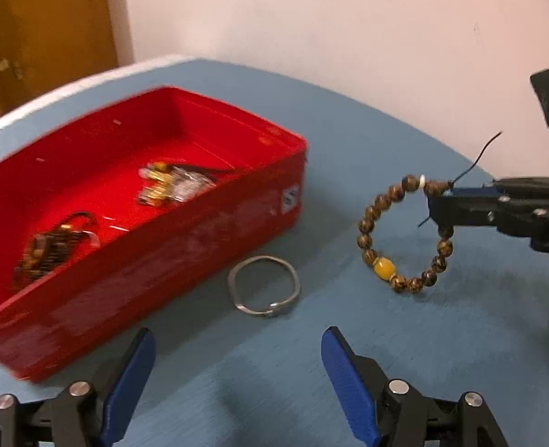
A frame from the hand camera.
Query: Distance of the surface at <301, 126> relative to the surface at <336, 171>?
Options: 5 inches | 2 inches | 1 inch
Result: 5 inches
Query: Distance of the surface at <307, 95> relative to the surface at <248, 233>?
Options: 5 inches | 16 inches | 9 inches
Result: 16 inches
Query: Distance of the surface at <338, 384> relative to the surface at <207, 143>?
Options: 16 inches | 11 inches
Result: 11 inches
Query: I'd like the distance from the camera to the surface at <307, 95>.
Options: 10 inches | 19 inches | 37 inches
Result: 19 inches
Query: Need the closer of the surface at <338, 384> and the surface at <301, 126> to the camera.
Options: the surface at <301, 126> | the surface at <338, 384>
Result: the surface at <338, 384>
Query: Which is nearer to us in this shot, the surface at <248, 233> or the surface at <131, 217>?
Options: the surface at <131, 217> | the surface at <248, 233>
Result: the surface at <248, 233>
Query: Checking: how far is the surface at <207, 143> from my camera right now?
Options: 12 inches | 24 inches | 6 inches
Result: 12 inches
Query: Is the surface at <336, 171> more distant from the camera than 23 inches?
Options: No | Yes
Result: No
